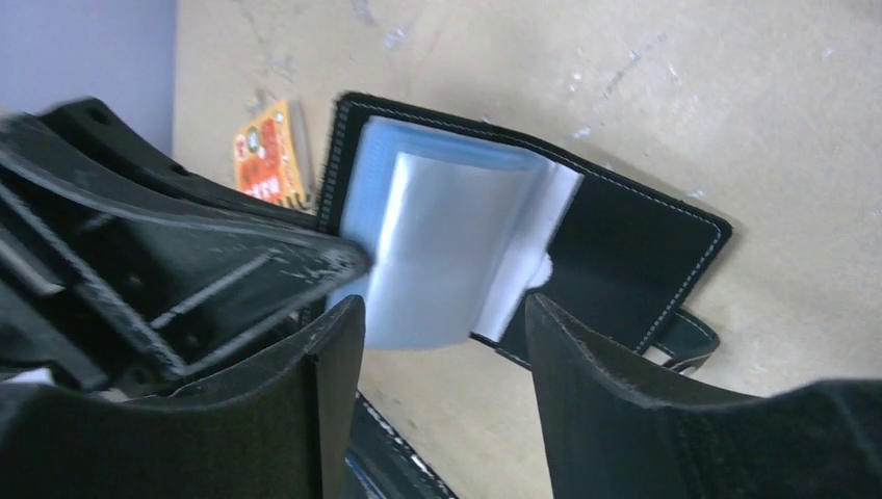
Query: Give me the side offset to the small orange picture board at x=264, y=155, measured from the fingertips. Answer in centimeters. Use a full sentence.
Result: The left/right gap between the gripper fingers and the small orange picture board at x=264, y=155 measures 14.7 centimetres to the left.
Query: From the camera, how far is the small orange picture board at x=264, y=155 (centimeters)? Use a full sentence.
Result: The small orange picture board at x=264, y=155 is at a depth of 36.2 centimetres.
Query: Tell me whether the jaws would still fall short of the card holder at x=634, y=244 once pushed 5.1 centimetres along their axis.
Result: nope
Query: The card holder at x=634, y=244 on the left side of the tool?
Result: nope
